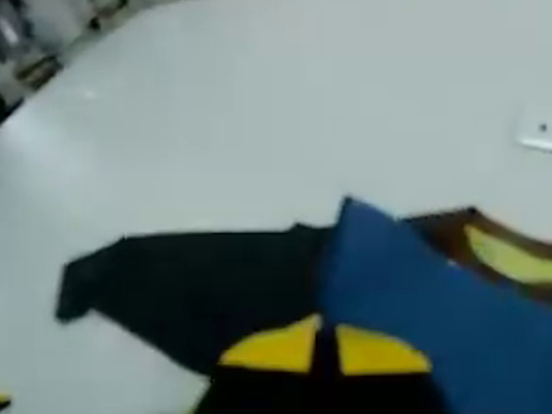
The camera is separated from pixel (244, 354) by 0.10 metres.
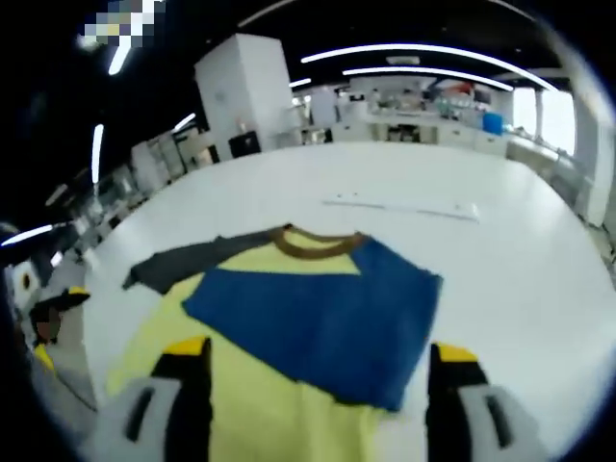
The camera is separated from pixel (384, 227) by 0.30 metres.
